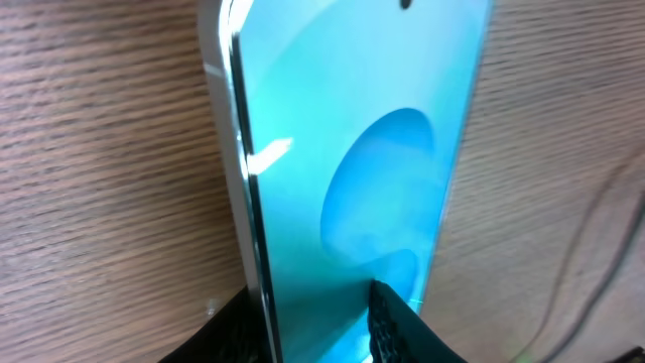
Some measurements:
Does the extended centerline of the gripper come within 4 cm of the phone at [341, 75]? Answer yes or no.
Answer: no
